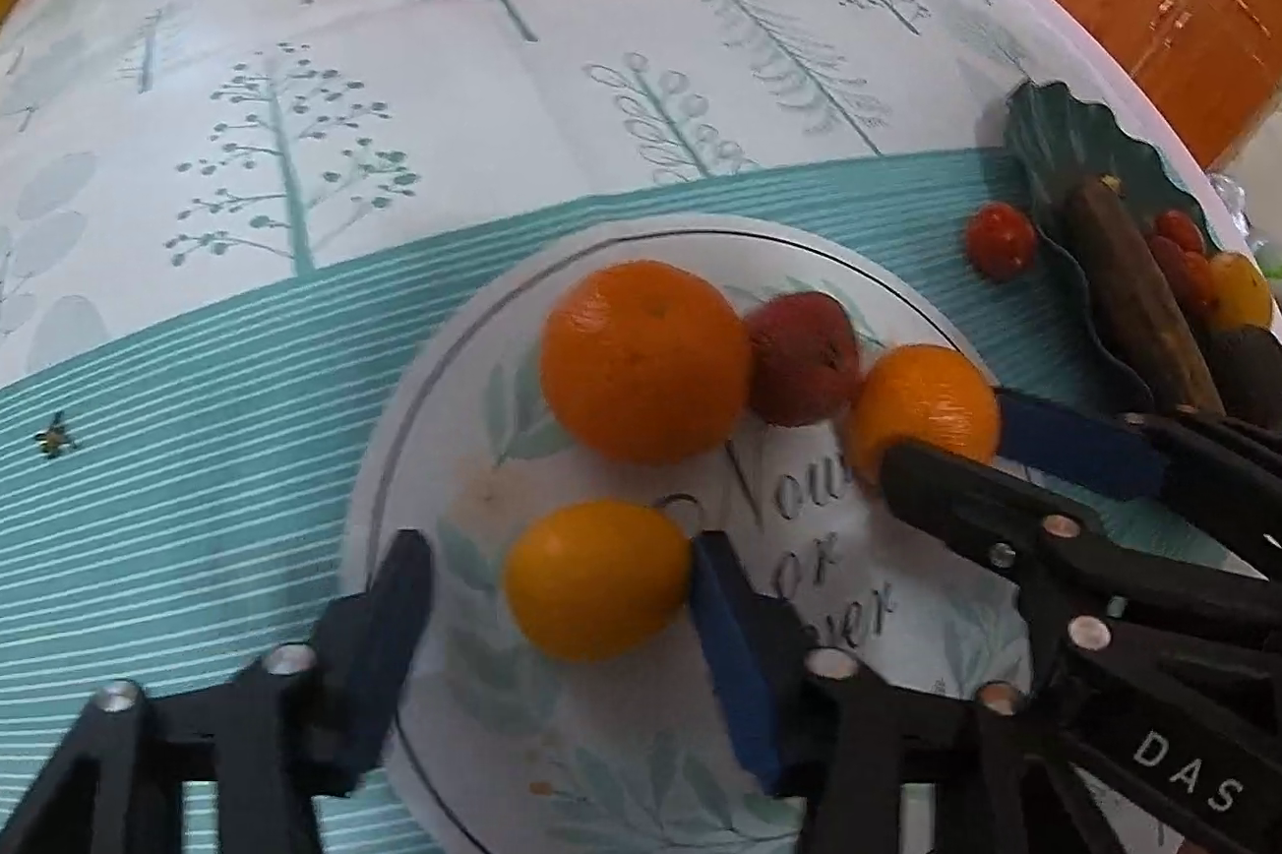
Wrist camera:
- To keep a tool well away from the yellow fruit at pixel <595, 577>, on which side of the small red tomato at pixel <1000, 239> should it wait, right or left in the image?
- Right.
- Would a gripper nudging the small red tomato at pixel <1000, 239> straight to the image's vertical midline push it left or right?
- Left.
- Someone ordered these by distance from the lens, farthest first: the yellow fruit at pixel <595, 577>, then the small red tomato at pixel <1000, 239>. Is that wrong or correct?
- Wrong.
- Does the yellow fruit at pixel <595, 577> fail to be nearer the lens than the small red tomato at pixel <1000, 239>?
- No.
